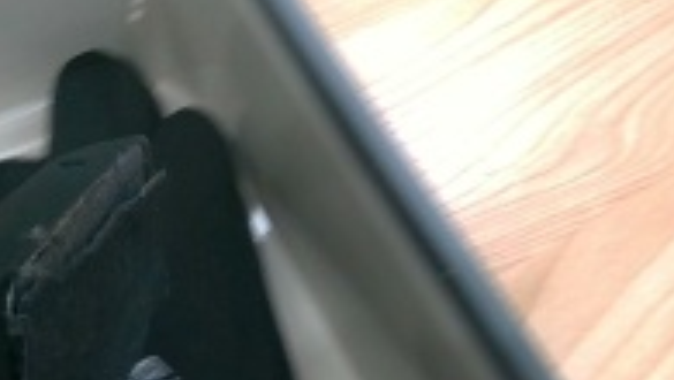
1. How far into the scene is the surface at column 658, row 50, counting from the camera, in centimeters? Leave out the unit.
27.1
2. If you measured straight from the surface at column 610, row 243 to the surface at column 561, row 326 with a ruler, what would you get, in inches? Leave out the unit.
1.3
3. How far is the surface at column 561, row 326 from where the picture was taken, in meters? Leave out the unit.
0.220
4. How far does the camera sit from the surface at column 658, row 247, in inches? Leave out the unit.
9.2
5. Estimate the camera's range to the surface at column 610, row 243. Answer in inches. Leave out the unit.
9.2
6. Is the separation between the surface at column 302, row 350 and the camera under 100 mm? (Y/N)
N
